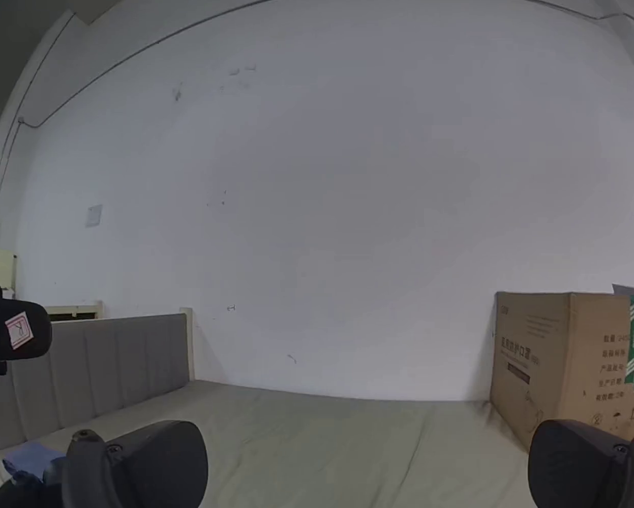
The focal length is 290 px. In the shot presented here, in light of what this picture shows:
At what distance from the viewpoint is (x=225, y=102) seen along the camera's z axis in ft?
5.325

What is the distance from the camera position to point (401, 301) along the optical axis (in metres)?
1.196

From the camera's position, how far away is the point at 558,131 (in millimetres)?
1087

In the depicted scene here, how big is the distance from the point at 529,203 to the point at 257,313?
1.407m

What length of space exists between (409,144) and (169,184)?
1389 mm

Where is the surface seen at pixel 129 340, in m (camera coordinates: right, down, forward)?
(-0.801, 0.328, 1.027)

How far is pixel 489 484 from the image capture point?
454 millimetres

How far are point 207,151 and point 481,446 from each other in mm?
1900

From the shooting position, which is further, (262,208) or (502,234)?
(262,208)

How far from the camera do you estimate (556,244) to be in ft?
3.391

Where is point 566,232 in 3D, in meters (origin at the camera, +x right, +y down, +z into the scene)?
(1.170, -0.141, 1.024)

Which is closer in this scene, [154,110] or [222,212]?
[222,212]

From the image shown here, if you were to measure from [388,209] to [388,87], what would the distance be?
2.294 feet

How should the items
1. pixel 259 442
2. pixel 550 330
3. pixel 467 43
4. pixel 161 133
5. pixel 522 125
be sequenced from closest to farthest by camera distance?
1. pixel 550 330
2. pixel 259 442
3. pixel 522 125
4. pixel 467 43
5. pixel 161 133

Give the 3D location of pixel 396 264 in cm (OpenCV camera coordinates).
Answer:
(34.6, 4.3, 122.4)

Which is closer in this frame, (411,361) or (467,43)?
(411,361)

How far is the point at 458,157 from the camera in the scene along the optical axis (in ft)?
3.984

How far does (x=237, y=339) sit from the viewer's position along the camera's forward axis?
54.29 inches

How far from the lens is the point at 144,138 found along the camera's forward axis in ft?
5.887

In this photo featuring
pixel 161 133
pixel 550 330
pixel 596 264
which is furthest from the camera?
pixel 161 133

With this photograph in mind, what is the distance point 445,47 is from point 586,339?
5.465ft

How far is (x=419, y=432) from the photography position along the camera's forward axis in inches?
31.34

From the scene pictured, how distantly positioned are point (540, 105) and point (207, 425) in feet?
7.076
